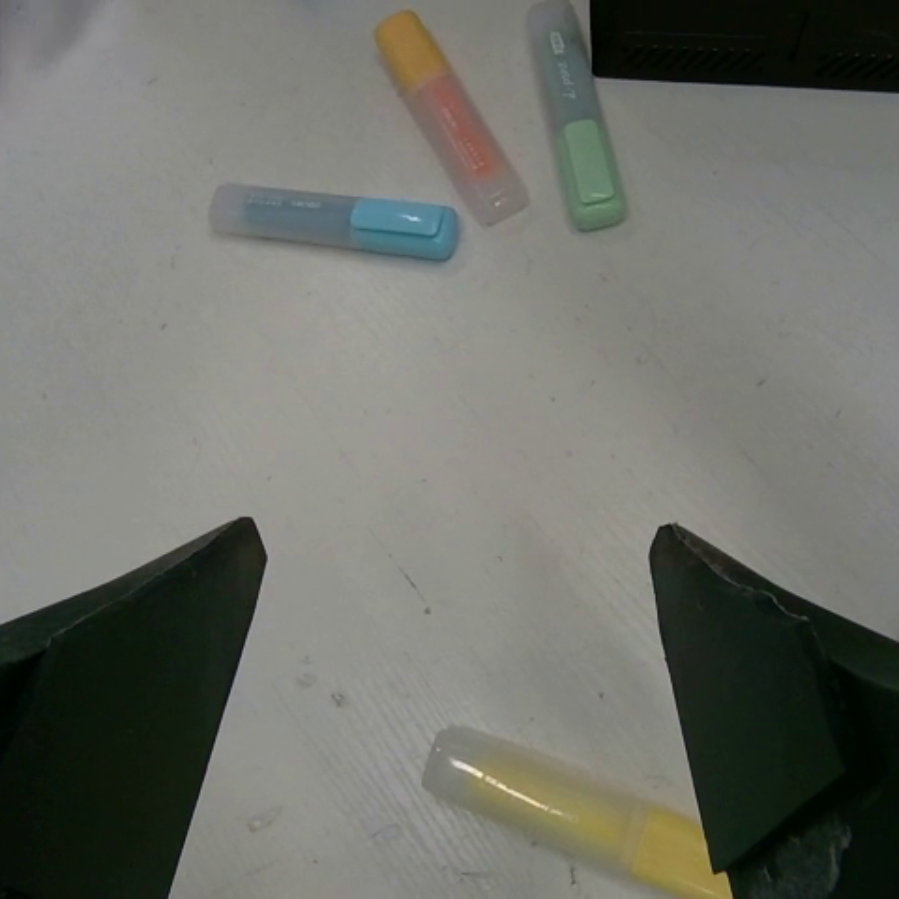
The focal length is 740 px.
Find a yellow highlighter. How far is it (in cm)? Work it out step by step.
Position in the image: (540, 796)
Endpoints: (565, 856), (598, 779)
Apparent size = √((598 - 565)² + (856 - 779)²) = 84 px
Real size ≈ 2.8 cm
Depth = focal length · real size / apparent size = 740 · 2.8 / 84 = 24.7 cm
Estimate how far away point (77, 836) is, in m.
0.085
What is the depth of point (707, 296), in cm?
30.1
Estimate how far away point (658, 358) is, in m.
0.298
